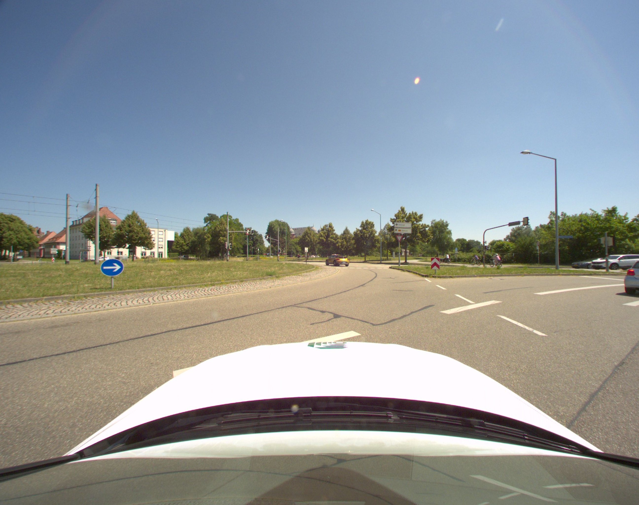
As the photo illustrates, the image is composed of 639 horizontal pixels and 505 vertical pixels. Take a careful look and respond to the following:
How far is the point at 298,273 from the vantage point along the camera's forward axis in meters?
16.4

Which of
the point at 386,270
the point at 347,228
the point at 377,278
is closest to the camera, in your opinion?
the point at 377,278

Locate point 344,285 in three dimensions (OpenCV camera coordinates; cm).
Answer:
(95, 156, 1095)

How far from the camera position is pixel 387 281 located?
12512 millimetres

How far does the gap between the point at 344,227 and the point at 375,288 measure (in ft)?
183

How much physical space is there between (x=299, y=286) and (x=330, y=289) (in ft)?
4.87

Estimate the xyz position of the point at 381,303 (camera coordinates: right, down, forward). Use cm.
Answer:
(169, 152, 706)

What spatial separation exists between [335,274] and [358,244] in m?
35.7

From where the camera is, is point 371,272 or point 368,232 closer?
point 371,272

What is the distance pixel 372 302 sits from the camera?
23.7ft

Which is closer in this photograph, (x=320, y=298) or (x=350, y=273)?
(x=320, y=298)

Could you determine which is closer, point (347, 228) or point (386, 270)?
point (386, 270)

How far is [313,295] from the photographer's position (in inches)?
334

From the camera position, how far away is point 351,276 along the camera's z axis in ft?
50.4

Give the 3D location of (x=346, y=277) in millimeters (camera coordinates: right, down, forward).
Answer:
(1332, 1580, 14296)

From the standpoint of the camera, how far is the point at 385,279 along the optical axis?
13.8 m

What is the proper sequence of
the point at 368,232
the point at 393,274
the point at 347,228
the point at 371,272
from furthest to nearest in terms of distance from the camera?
the point at 347,228, the point at 368,232, the point at 371,272, the point at 393,274

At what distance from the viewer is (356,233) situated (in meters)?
50.3

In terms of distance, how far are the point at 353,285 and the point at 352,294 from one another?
7.48 feet

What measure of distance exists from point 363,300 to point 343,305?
1.03 meters

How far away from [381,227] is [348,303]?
1655 inches

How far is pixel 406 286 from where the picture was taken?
1088 centimetres

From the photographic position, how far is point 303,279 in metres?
12.9
